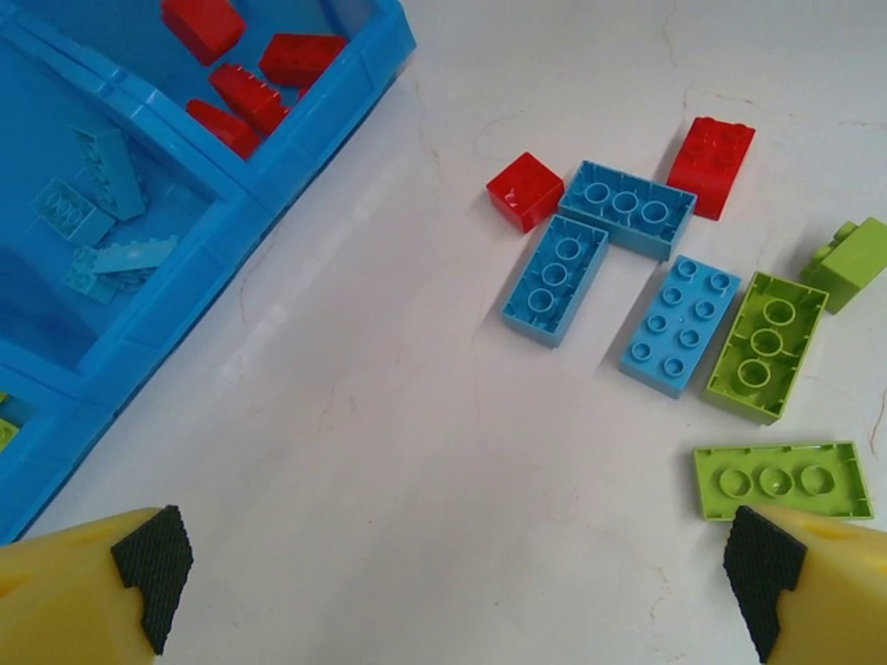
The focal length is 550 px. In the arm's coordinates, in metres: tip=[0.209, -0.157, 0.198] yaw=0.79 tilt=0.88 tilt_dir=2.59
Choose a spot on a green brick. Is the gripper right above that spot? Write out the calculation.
Green brick: pixel (783, 481)
Spot straight below the gripper: (559, 552)
Offset right in the picture ≈ 0.099 m
Offset up in the picture ≈ 0.026 m
Picture right, in the arm's axes = (cos(yaw), sin(yaw)) = (cos(0.79), sin(0.79)) = (0.704, 0.710)
Picture up, in the arm's axes = (-sin(yaw), cos(yaw)) = (-0.710, 0.704)
Move = offset right · picture right + offset up · picture up = 0.099 · (0.704, 0.710) + 0.026 · (-0.710, 0.704) = (0.051, 0.089) m
New position = tip + move = (0.209, -0.157) + (0.051, 0.089) = (0.260, -0.068) m
Length of the move = √(0.051² + 0.089²) = 0.103 m
Lined up (within 0.02 m)? 0.103 ≥ 0.02, so no
